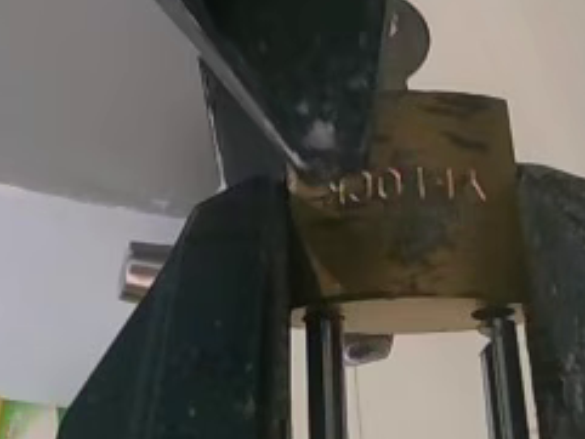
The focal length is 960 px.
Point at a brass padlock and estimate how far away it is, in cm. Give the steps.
Pixel: (409, 241)
Endpoints: (395, 93), (416, 330)
Size in pixels = sqrt((416 - 395)**2 + (330 - 93)**2) = 238 px
Real size ~ 2.4 cm
Distance = focal length * real size / size in pixels = 960 * 2.4 / 238 = 9.7 cm
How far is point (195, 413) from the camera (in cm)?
6.4
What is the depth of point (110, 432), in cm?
6.4
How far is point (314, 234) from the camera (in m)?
0.09
